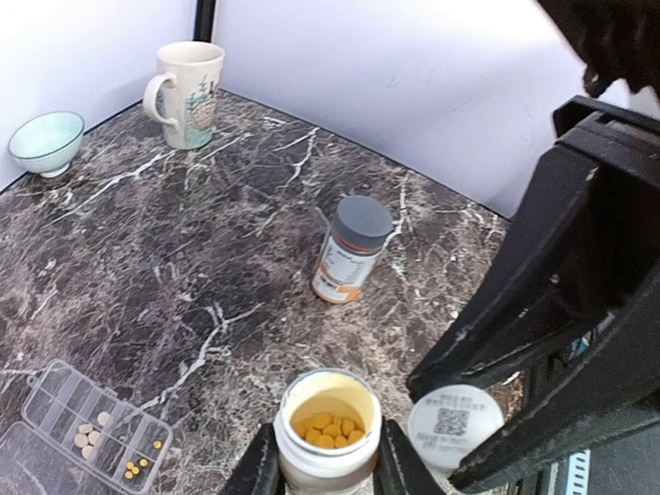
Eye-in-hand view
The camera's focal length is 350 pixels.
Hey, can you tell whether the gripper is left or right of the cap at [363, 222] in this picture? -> left
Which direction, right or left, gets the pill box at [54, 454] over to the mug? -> right
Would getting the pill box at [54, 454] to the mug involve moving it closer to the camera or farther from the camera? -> farther
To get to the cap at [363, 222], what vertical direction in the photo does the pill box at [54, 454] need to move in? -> up
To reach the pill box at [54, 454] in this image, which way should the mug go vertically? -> down
